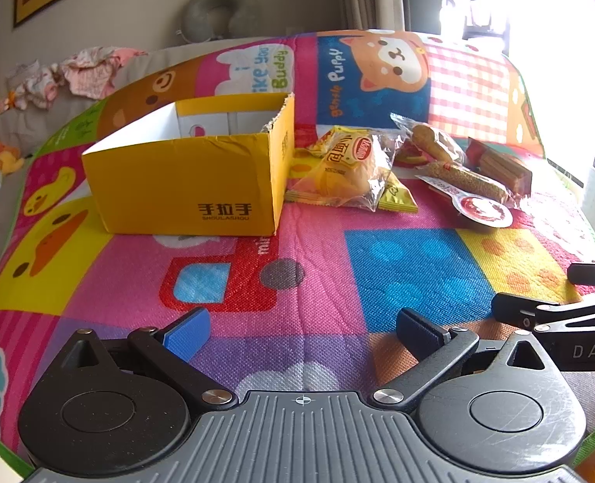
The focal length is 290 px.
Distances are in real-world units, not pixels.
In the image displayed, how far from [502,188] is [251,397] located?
0.967 feet

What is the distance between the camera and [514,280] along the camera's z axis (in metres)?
0.169

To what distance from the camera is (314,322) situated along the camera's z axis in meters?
0.152

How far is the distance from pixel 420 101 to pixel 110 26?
51.66 inches

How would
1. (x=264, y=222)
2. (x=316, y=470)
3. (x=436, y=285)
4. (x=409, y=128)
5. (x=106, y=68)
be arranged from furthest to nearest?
(x=106, y=68), (x=409, y=128), (x=264, y=222), (x=436, y=285), (x=316, y=470)

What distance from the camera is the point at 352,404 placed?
0.059 metres

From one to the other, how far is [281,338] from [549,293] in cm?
19.8

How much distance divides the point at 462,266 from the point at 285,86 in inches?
14.91

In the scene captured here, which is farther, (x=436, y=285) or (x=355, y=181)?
(x=355, y=181)

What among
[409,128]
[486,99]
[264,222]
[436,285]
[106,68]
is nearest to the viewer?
[436,285]

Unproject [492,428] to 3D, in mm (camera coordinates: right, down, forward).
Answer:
(41, 40, 41)

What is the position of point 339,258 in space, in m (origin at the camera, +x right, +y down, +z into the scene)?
(0.028, 0.011, 0.194)

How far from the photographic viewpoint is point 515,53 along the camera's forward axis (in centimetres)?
162.1

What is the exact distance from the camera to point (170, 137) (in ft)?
1.051

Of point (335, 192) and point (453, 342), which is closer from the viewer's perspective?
point (453, 342)

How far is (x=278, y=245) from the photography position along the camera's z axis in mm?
205

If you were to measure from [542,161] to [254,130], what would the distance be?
543 mm

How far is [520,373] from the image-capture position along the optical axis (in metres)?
0.056

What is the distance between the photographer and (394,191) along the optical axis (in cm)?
23.7

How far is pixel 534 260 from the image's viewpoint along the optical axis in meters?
0.184

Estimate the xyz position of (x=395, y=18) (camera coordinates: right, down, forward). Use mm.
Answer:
(298, -687, 658)

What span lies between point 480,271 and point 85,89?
4.384ft

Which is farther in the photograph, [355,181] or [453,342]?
[355,181]
